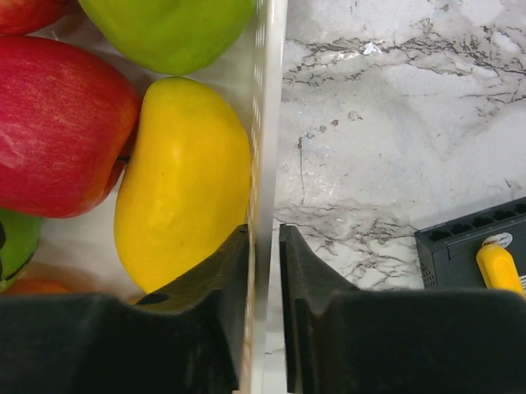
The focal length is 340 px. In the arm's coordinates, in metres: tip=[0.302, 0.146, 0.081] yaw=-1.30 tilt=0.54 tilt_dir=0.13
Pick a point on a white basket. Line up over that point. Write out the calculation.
White basket: at (75, 254)
Where the gripper would land: (267, 232)
Gap right in the image ≈ -0.119 m
Gap up in the image ≈ -0.040 m
Image right, in the arm's axes = (cos(yaw), sin(yaw)) = (cos(-1.30), sin(-1.30)) = (0.267, -0.964)
Image up, in the arm's axes = (-sin(yaw), cos(yaw)) = (0.964, 0.267)
Move = gap right × image right + gap up × image up = -0.119 × (0.267, -0.964) + (-0.040) × (0.964, 0.267) = (-0.070, 0.104) m
Goal = tip + move = (0.302, 0.146) + (-0.070, 0.104) = (0.232, 0.250) m
Length of the move = √((-0.070)² + 0.104²) = 0.125 m
Lined up before the move (within 0.02 m)? 0.125 ≥ 0.02, so no
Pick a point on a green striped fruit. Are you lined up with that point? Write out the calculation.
Green striped fruit: at (20, 229)
Where the gripper would land: (267, 232)
Gap right in the image ≈ -0.119 m
Gap up in the image ≈ -0.003 m
Image right, in the arm's axes = (cos(yaw), sin(yaw)) = (cos(-1.30), sin(-1.30)) = (0.267, -0.964)
Image up, in the arm's axes = (-sin(yaw), cos(yaw)) = (0.964, 0.267)
Move = gap right × image right + gap up × image up = -0.119 × (0.267, -0.964) + (-0.003) × (0.964, 0.267) = (-0.035, 0.114) m
Goal = tip + move = (0.302, 0.146) + (-0.035, 0.114) = (0.267, 0.260) m
Length of the move = √((-0.035)² + 0.114²) = 0.119 m
Lined up (within 0.02 m)? 0.119 ≥ 0.02, so no
